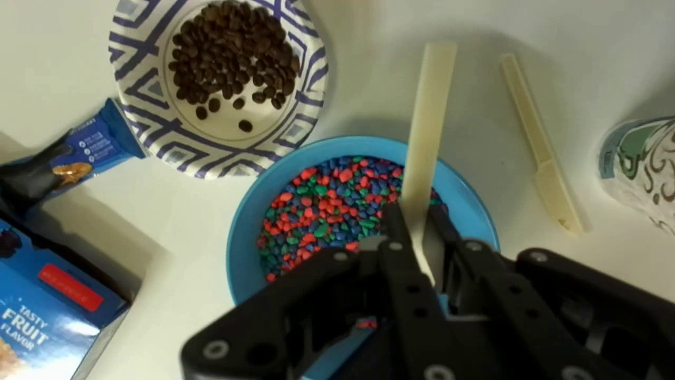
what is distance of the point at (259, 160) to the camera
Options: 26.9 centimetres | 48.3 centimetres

26.9 centimetres

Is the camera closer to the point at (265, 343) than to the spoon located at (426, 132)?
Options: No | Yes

Yes

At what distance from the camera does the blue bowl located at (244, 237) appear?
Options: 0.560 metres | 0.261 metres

0.261 metres

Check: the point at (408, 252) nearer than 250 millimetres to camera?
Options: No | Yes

Yes

